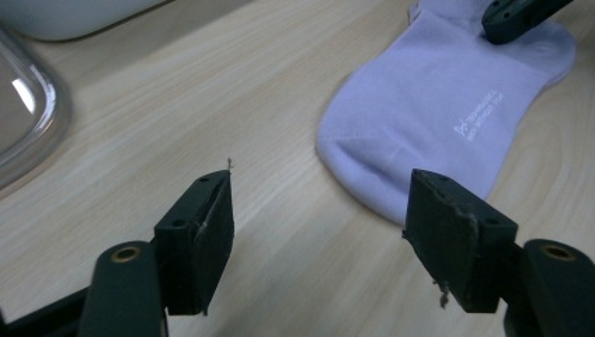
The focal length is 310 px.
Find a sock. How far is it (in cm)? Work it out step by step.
Position in the image: (427, 110)
Edges: (376, 58), (509, 145)
Size in the image = √((509 − 376)² + (145 − 58)²) = 159 px
Real size ≈ 8.3 cm
Distance from the camera = focal length × real size ÷ size in the image = 310 × 8.3 ÷ 159 = 16.2 cm
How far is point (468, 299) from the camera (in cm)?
6.9
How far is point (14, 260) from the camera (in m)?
0.108
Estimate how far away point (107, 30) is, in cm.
17.0
